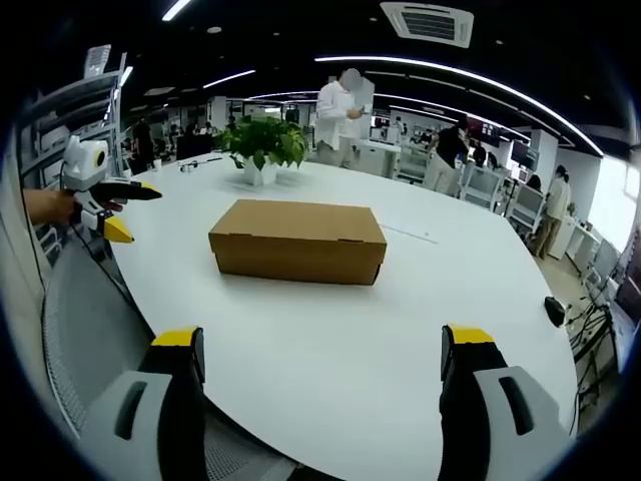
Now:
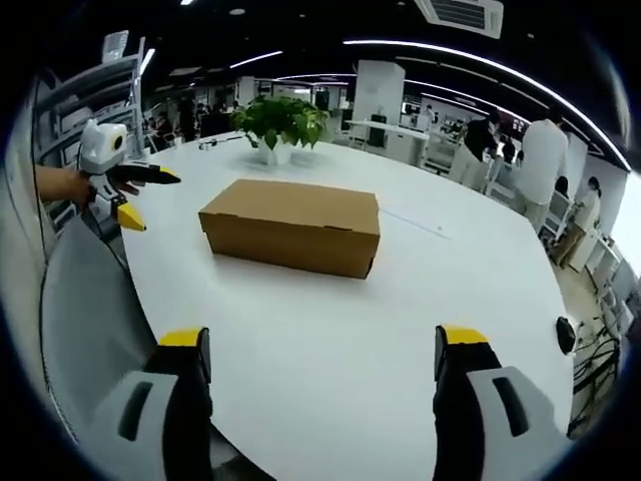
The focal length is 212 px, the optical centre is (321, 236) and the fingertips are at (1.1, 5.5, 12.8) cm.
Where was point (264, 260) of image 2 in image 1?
[273, 275]
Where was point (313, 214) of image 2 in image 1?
[324, 230]
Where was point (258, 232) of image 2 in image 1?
[272, 250]
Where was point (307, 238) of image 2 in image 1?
[317, 252]
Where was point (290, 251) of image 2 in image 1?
[302, 265]
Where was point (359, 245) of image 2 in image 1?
[367, 254]
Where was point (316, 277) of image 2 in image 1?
[325, 287]
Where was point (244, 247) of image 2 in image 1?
[255, 264]
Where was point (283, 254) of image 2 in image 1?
[295, 268]
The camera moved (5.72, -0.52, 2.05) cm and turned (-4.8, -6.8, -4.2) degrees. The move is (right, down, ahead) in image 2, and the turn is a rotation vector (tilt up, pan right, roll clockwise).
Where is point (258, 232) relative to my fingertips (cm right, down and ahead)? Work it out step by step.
Same point in image 1: (272, 250)
Lens distortion: small
With the camera's turn undone = (272, 250) rotated by (4.8, 6.8, 4.2) degrees = (298, 229)
Shift in x = 298 - 258 = 40 px
Pixels from centre = 298 - 321 = -23 px
Depth = (focal length × move right - pixels from centre × move ahead) / shift = (212 × 5.72 - (-23) × 2.05) / 40 = (1212.64 - (-47.15)) / 40 = 1259.79 / 40 = 31.5 cm
Right of the camera ≈ -9.7 cm
Down from the camera ≈ -0.6 cm
Offset = (right, down, depth) - fingertips = (-9.7, -0.6, 31.5) - (1.1, 5.5, 12.8) = (-10.8, -6.1, 18.7) cm
Between the fingers? no
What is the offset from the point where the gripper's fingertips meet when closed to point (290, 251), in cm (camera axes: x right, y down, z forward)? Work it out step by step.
Same point in image 1: (302, 265)
Lens distortion: small
With the camera's turn undone = (302, 265) rotated by (4.8, 6.8, 4.2) degrees = (326, 246)
Shift in x = 326 - 290 = 36 px
Pixels from centre = 326 - 321 = 5 px
Depth = (focal length × move right - pixels from centre × move ahead) / shift = (212 × 5.72 - 5 × 2.05) / 36 = (1212.64 - 10.25) / 36 = 1202.39 / 36 = 33.4 cm
Right of the camera ≈ -4.9 cm
Down from the camera ≈ 2.2 cm
Offset = (right, down, depth) - fingertips = (-4.9, 2.2, 33.4) - (1.1, 5.5, 12.8) = (-6.0, -3.3, 20.6) cm
Between the fingers? no
